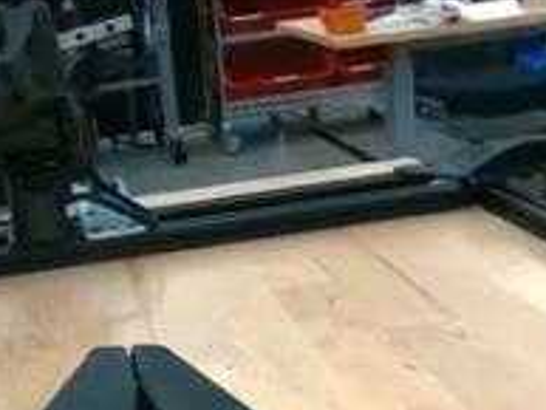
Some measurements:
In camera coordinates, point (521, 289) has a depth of 65.1 cm.
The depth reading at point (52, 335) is 60.7 cm.
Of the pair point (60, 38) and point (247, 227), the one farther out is point (247, 227).
